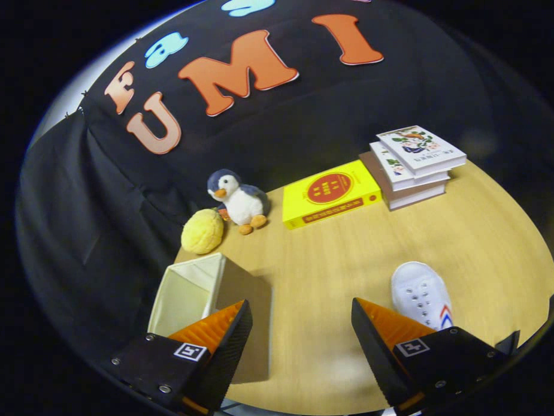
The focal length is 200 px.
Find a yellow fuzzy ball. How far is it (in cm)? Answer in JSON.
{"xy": [200, 237], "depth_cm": 56.0}
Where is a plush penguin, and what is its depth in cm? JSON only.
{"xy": [242, 198], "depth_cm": 55.1}
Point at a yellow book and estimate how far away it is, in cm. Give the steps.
Pixel: (341, 189)
Opposite edges: (282, 208), (373, 179)
Span in pixels = sqrt((373 - 282)^2 + (208 - 179)^2) = 96 px
True span ≈ 26.3 cm
Distance = focal length * true span / span in pixels = 200 * 26.3 / 96 = 54.8 cm
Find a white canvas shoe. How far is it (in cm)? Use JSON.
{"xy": [418, 289], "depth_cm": 23.6}
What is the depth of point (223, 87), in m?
0.48
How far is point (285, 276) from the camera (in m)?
0.42
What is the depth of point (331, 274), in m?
0.38
